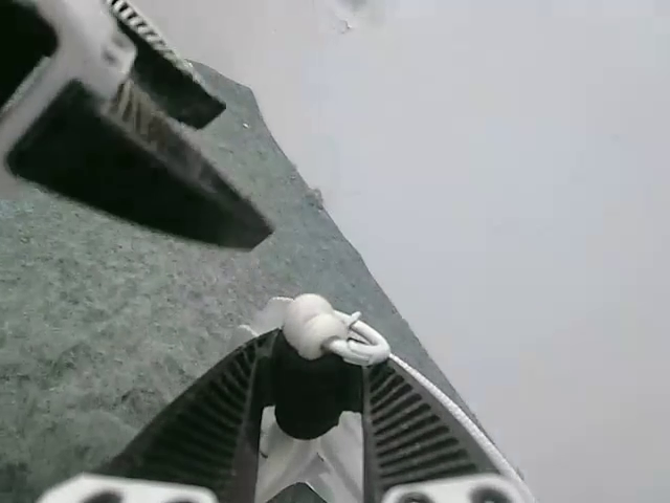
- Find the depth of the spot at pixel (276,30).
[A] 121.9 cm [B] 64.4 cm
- [B] 64.4 cm
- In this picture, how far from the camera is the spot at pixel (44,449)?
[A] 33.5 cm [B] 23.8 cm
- [B] 23.8 cm
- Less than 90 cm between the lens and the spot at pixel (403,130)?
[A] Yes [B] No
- [A] Yes
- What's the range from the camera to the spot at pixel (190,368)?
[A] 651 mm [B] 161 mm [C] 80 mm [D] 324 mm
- [D] 324 mm
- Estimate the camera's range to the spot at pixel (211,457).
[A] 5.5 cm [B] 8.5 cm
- [B] 8.5 cm
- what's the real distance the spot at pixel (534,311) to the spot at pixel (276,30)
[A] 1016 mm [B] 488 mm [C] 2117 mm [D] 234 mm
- [B] 488 mm
